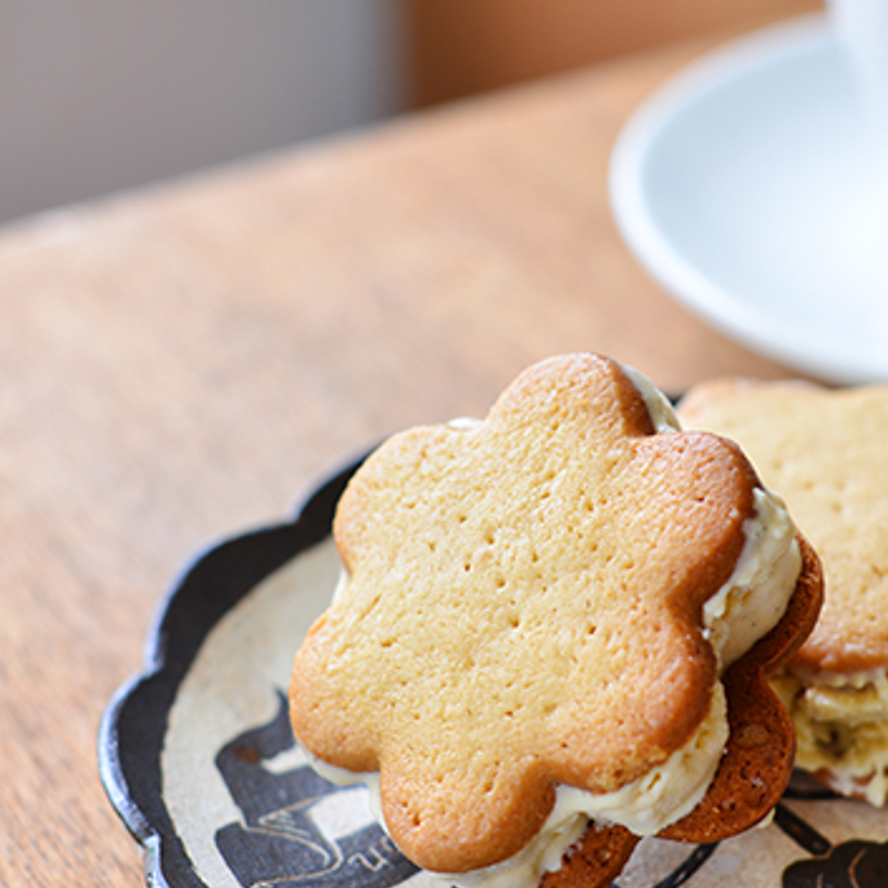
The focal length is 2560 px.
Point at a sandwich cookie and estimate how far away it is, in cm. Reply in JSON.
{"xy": [557, 637], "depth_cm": 30.1}
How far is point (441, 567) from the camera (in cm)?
31.0
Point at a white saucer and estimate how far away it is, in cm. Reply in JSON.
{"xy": [861, 305], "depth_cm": 42.9}
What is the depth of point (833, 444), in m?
0.34
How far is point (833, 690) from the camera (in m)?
0.33
